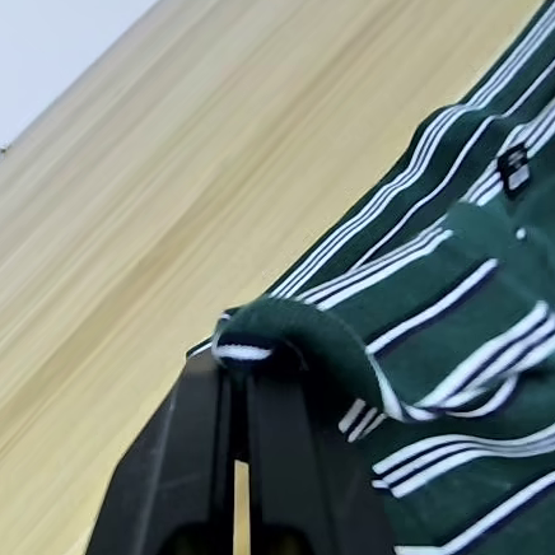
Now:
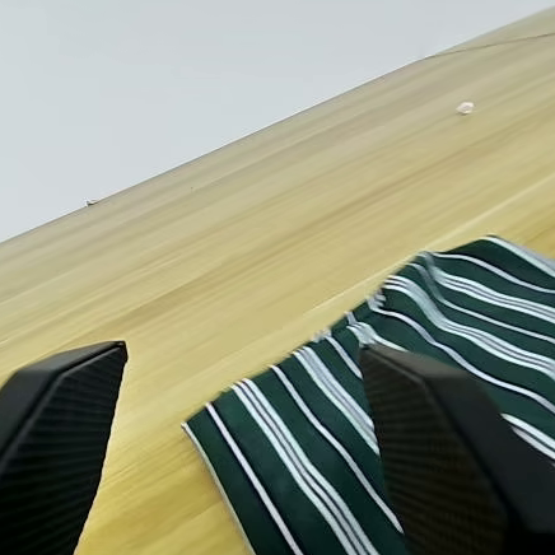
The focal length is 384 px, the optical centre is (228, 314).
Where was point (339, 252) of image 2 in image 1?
[356, 120]
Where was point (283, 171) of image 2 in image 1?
[228, 36]
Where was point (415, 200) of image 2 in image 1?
[418, 27]
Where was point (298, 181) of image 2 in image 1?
[255, 43]
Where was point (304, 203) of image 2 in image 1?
[279, 69]
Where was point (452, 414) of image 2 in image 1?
on the gripper
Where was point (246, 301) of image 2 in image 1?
[270, 214]
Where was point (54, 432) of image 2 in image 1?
on the gripper
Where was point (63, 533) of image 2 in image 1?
on the gripper
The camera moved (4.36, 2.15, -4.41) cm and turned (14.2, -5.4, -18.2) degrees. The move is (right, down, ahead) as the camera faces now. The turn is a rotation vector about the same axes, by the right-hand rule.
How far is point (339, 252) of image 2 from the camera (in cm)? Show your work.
Same point in image 1: (356, 120)
Lens distortion: small
With the camera's turn undone = (356, 120) rotated by (-14.2, 5.4, 18.2) degrees = (424, 273)
Shift in x = 424 - 339 = 85 px
Pixels from centre = 424 - 228 = 196 px
Depth = (focal length × move right - pixels from centre × move ahead) / shift = (384 × 4.36 - 196 × (-4.41)) / 85 = (1674.24 - (-864.36)) / 85 = 2538.6 / 85 = 29.9 cm
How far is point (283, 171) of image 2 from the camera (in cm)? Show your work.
Same point in image 1: (228, 36)
Lens distortion: small
With the camera's turn undone = (228, 36) rotated by (-14.2, 5.4, 18.2) degrees = (325, 174)
Shift in x = 325 - 283 = 42 px
Pixels from centre = 325 - 228 = 97 px
Depth = (focal length × move right - pixels from centre × move ahead) / shift = (384 × 4.36 - 97 × (-4.41)) / 42 = (1674.24 - (-427.77)) / 42 = 2102.01 / 42 = 50.0 cm
